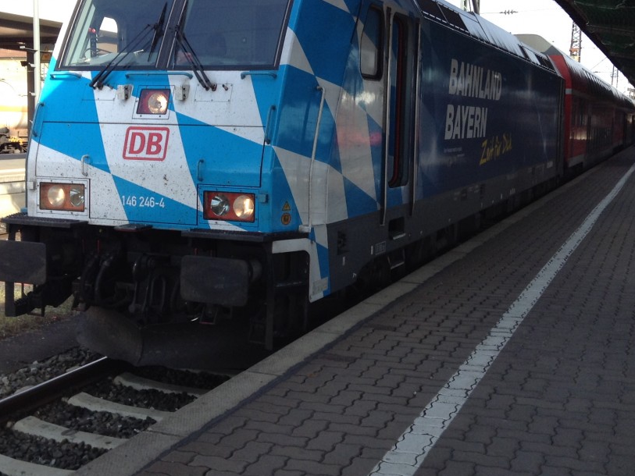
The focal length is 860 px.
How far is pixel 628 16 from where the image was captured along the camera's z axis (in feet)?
72.3

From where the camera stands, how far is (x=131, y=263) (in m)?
6.04

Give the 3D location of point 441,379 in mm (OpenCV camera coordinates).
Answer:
(780, 890, 5485)

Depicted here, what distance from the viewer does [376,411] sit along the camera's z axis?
488cm

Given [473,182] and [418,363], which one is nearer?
[418,363]

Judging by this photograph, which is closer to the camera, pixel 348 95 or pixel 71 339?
pixel 348 95

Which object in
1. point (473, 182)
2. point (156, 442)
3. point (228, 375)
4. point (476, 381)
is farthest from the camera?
point (473, 182)

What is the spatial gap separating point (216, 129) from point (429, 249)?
4.59m

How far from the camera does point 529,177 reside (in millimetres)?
15770

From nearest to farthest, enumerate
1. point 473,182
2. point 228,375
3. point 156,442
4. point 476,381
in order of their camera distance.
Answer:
point 156,442, point 476,381, point 228,375, point 473,182

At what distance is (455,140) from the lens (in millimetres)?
9681

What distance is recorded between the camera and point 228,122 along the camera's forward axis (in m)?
5.76

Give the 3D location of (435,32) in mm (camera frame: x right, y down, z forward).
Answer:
(1170, -2043, 8492)

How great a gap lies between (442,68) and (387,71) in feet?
6.25

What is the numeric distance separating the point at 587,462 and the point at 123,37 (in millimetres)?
4429

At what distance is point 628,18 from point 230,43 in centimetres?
1893

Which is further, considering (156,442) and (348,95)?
(348,95)

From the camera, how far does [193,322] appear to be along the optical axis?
6226 millimetres

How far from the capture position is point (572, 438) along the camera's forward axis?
15.0 feet

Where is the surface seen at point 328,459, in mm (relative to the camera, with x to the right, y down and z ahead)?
(52, 1068, 4212)

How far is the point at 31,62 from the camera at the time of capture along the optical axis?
21.8 m

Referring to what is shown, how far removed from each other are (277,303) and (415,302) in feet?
6.88

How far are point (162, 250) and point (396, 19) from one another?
9.93 feet
